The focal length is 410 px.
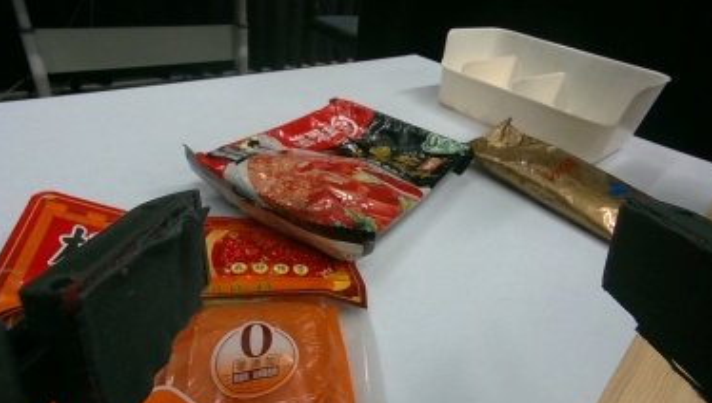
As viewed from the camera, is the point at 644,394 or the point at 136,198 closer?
the point at 644,394

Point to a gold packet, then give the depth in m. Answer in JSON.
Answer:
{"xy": [560, 175], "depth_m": 0.354}

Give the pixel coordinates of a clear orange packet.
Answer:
(269, 365)

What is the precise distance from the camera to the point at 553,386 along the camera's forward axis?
20.6cm

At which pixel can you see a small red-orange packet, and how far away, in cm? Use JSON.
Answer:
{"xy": [250, 259], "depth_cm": 24.3}

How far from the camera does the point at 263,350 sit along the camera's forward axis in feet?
0.58

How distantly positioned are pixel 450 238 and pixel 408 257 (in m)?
0.04

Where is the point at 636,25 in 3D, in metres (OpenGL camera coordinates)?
(0.570, 0.358, -0.810)

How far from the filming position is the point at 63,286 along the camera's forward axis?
0.182 feet

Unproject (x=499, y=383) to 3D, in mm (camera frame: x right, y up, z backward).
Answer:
(71, -90, -203)

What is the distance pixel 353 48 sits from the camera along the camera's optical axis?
171.7 centimetres

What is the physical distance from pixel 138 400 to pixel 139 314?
0.01 meters

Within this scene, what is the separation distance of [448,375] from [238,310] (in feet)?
0.35

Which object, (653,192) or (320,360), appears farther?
(653,192)

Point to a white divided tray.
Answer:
(573,109)

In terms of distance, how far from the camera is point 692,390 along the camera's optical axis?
221 mm

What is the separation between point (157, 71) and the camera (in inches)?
78.20

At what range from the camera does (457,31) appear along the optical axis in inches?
20.69

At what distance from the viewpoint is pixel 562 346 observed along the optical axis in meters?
0.23

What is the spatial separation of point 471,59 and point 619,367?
1.444 ft

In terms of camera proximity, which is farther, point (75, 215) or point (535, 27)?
point (535, 27)
